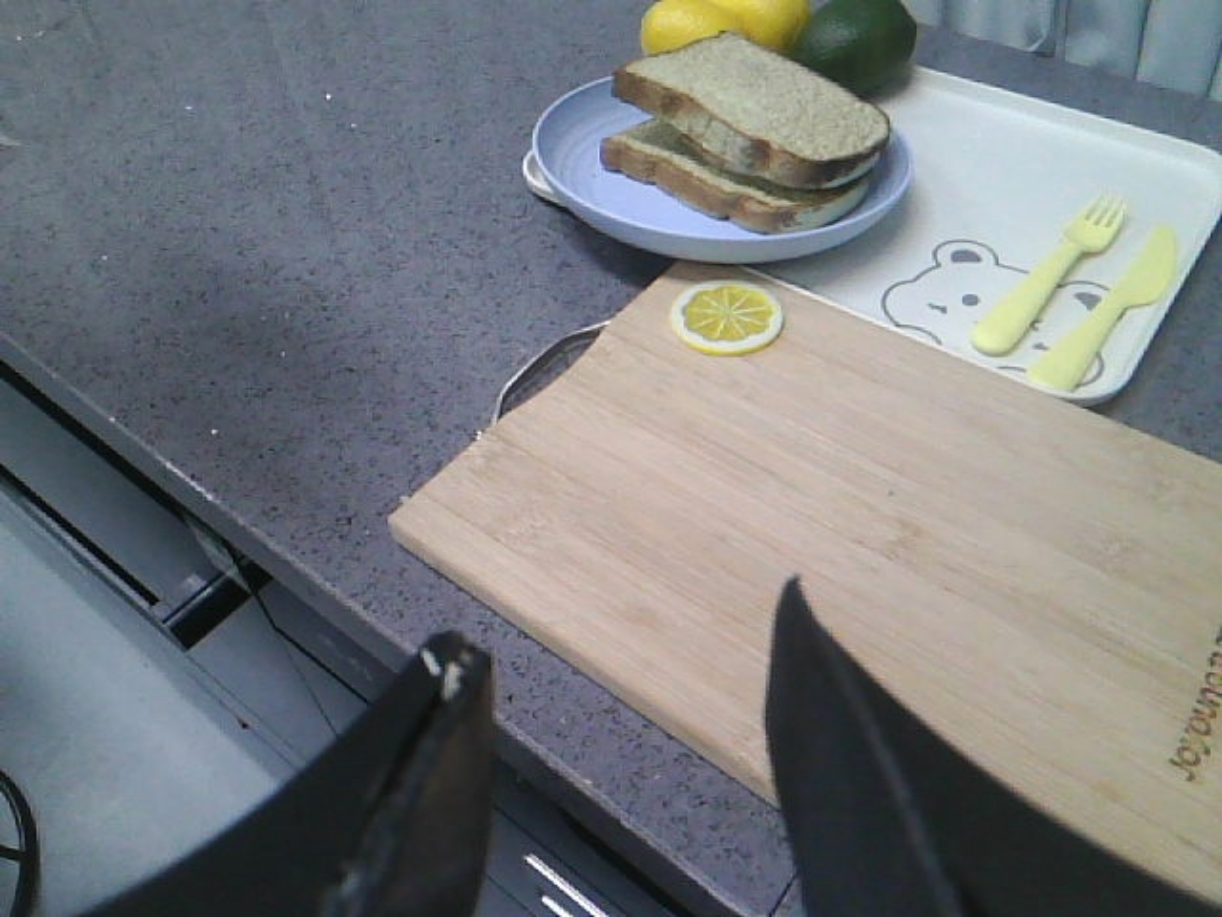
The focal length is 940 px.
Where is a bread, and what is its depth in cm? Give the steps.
Pixel: (760, 115)
Opposite edges: (644, 57), (867, 169)
Apparent size = sqrt((867 - 644)**2 + (169 - 57)**2) = 250 px
Actual size ~ 14.8 cm
Distance from the camera = focal length * actual size / apparent size = 940 * 14.8 / 250 = 55.6 cm
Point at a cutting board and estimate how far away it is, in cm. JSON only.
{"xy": [1003, 549], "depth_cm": 38.8}
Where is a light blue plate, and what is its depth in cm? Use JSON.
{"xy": [638, 214], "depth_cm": 56.0}
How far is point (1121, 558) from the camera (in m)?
0.382
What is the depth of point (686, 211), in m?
0.559
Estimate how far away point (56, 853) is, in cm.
120.1
